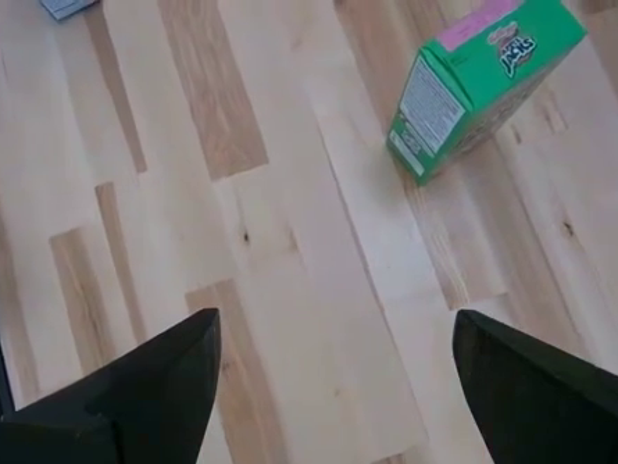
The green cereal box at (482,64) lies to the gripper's right.
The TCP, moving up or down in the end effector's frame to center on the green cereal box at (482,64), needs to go 6.5 cm up.
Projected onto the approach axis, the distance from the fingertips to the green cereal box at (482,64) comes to 13.7 cm.
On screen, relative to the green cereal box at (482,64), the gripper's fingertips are lower.
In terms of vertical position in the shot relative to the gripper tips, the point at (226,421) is further down.
